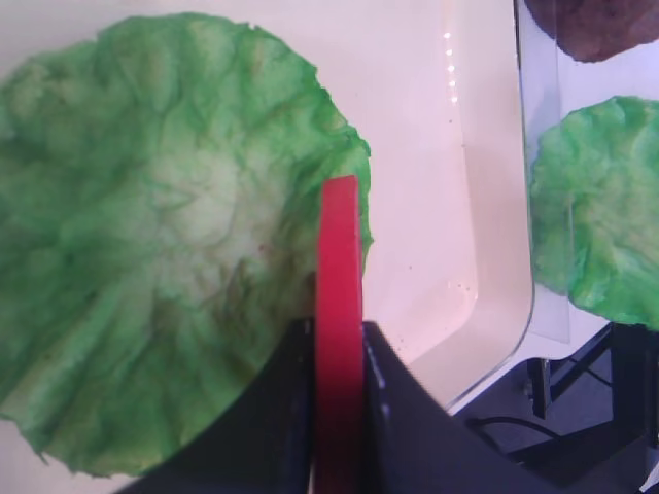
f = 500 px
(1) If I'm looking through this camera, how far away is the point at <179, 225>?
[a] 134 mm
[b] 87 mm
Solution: a
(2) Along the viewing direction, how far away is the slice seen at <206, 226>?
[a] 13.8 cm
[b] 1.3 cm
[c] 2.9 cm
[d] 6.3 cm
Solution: a
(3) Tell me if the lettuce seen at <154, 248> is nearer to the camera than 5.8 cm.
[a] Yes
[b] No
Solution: b
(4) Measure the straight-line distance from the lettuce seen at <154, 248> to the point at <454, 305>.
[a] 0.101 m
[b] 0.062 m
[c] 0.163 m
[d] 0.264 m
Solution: c
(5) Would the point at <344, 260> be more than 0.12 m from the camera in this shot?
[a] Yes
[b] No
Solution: b
